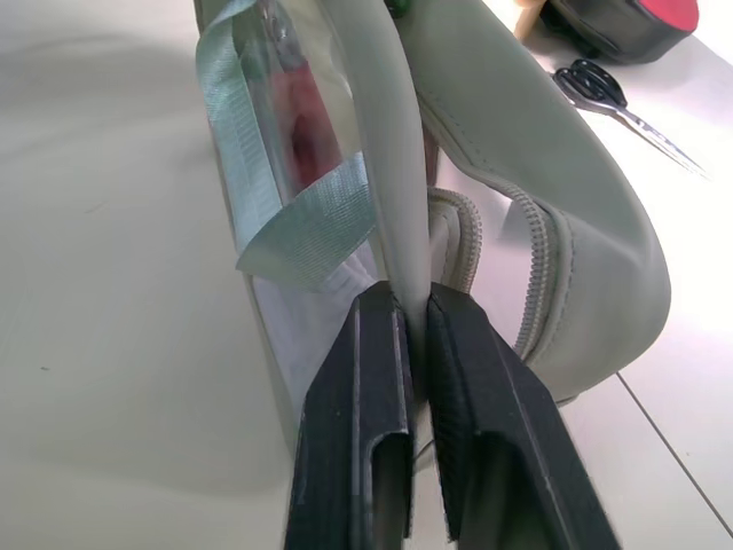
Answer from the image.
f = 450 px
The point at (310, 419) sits six centimetres from the camera.
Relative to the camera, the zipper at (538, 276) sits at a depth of nine centimetres.
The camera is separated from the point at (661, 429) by twenty-three centimetres.
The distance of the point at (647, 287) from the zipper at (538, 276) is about three centimetres.
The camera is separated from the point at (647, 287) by ten centimetres.
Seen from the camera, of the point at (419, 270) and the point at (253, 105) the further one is the point at (253, 105).
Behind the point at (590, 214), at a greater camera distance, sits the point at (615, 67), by thirty-three centimetres.
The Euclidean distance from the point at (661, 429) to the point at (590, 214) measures nineteen centimetres.
